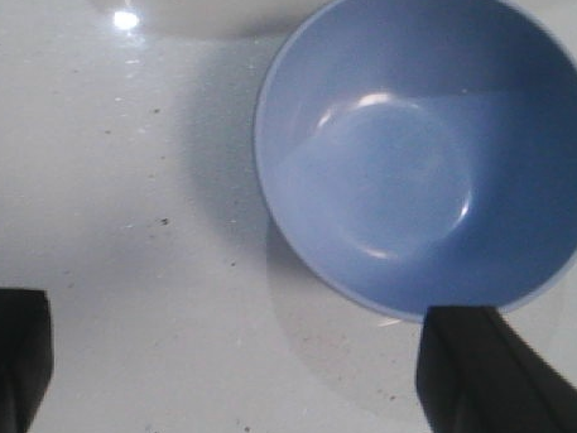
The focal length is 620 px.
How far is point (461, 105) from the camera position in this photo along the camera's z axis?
11.35 inches

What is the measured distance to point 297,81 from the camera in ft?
0.852

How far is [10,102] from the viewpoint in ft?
0.908

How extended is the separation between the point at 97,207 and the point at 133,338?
6.0cm

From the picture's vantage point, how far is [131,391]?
10.17 inches

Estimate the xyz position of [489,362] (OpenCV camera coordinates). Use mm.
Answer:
(29, 21, 93)

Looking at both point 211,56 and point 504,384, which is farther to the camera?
point 211,56

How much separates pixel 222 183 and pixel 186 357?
0.257 feet

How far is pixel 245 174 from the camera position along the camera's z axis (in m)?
0.283

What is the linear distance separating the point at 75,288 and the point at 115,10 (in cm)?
13.4

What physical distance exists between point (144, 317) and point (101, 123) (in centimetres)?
9.1

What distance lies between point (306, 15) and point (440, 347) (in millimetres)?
237

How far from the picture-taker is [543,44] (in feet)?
0.837

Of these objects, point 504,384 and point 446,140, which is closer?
point 504,384

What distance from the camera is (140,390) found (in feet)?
0.849

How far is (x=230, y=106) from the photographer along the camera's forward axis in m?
0.289

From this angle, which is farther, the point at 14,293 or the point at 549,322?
the point at 549,322

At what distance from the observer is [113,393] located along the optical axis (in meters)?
0.257

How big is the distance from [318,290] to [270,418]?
5.7 centimetres

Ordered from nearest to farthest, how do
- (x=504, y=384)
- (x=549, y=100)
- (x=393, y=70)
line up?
(x=504, y=384) → (x=549, y=100) → (x=393, y=70)

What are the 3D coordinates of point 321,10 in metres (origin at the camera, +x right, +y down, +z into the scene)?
(0.013, -0.081, 0.244)

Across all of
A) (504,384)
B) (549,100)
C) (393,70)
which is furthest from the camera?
(393,70)

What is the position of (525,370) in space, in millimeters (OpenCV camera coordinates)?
(33, 22, 91)
